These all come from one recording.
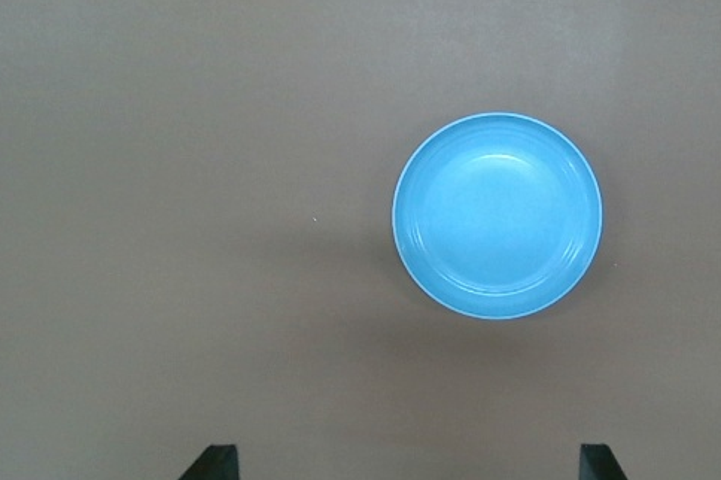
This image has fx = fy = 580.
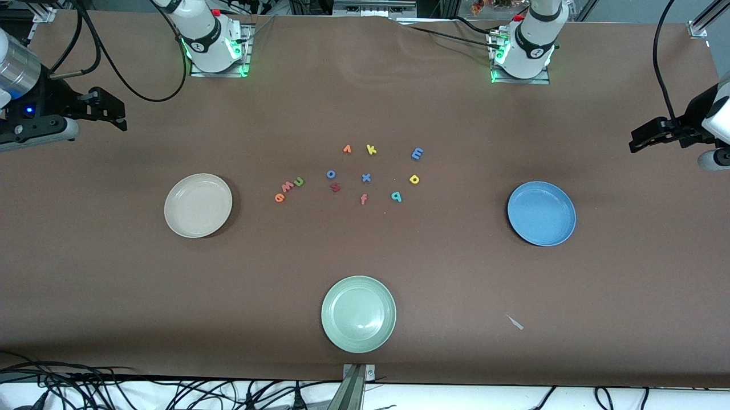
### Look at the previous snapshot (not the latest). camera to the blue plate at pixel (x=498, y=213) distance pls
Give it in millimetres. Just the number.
561

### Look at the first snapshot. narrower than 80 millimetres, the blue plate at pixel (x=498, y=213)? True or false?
False.

